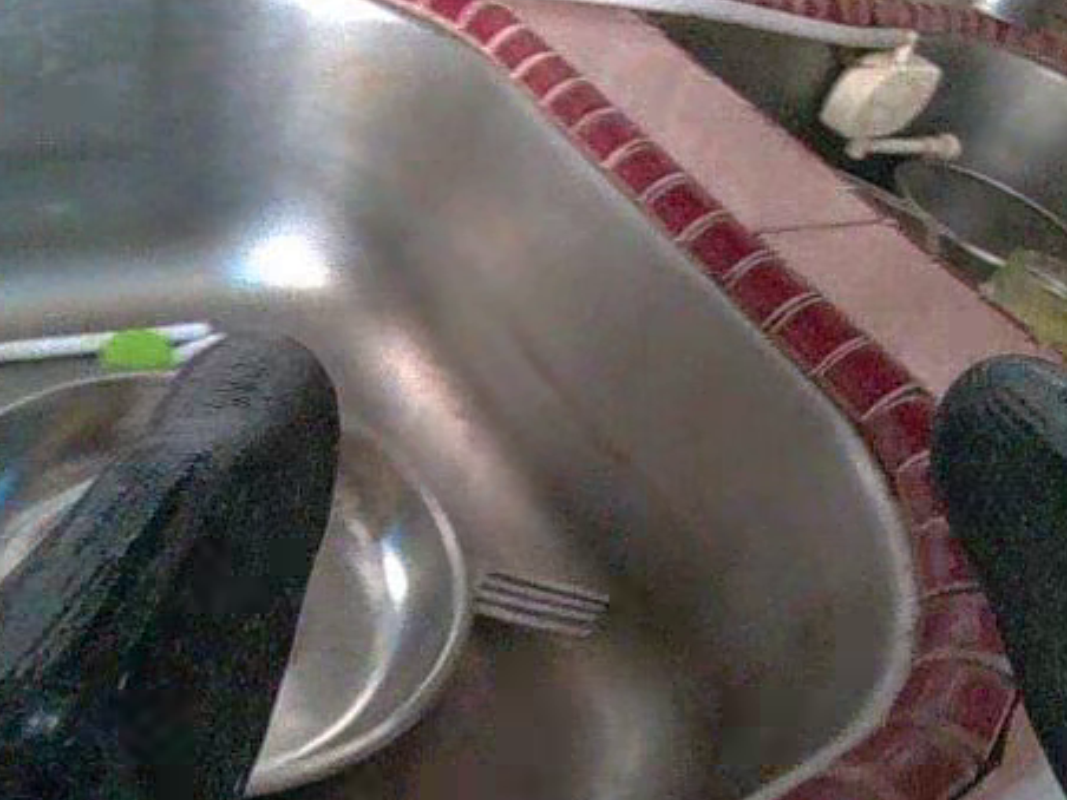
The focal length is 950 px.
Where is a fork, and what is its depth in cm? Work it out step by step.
Pixel: (537, 600)
Edge pixels: (474, 593), (602, 615)
Size in the image = sqrt((602 - 474)**2 + (615 - 593)**2) = 130 px
True size ~ 4.6 cm
Distance = focal length * true size / size in the image = 950 * 4.6 / 130 = 33.6 cm
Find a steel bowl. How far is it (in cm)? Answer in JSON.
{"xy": [371, 598], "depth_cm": 31.7}
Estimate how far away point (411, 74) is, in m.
0.35
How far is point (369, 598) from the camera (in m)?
0.32
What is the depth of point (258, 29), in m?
0.34
